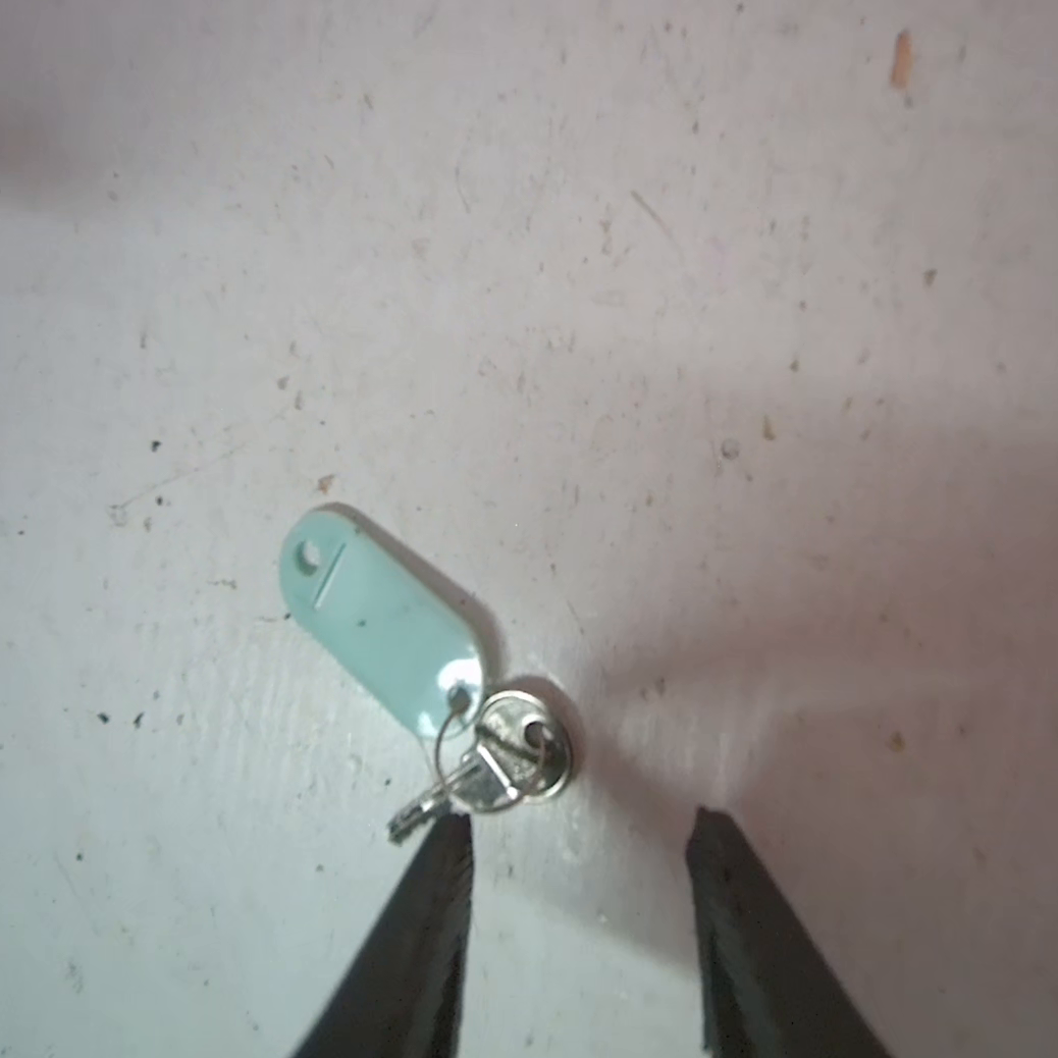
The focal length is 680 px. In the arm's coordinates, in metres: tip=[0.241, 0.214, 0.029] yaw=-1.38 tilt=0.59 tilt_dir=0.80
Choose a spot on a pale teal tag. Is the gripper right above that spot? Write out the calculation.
Pale teal tag: pixel (383, 616)
Where the gripper would land: (605, 790)
Error right in the image ≈ -0.040 m
Error up in the image ≈ 0.024 m
Image right, in the arm's axes = (cos(yaw), sin(yaw)) = (cos(-1.38), sin(-1.38)) = (0.190, -0.982)
Image up, in the arm's axes = (-sin(yaw), cos(yaw)) = (0.982, 0.190)
Move = error right · image right + error up · image up = -0.040 · (0.190, -0.982) + 0.024 · (0.982, 0.190) = (0.016, 0.044) m
Target = tip + move = (0.241, 0.214) + (0.016, 0.044) = (0.257, 0.258) m
Distance to move = √(0.016² + 0.044²) = 0.047 m
Lined up (within 0.02 m)? 0.047 ≥ 0.02, so no
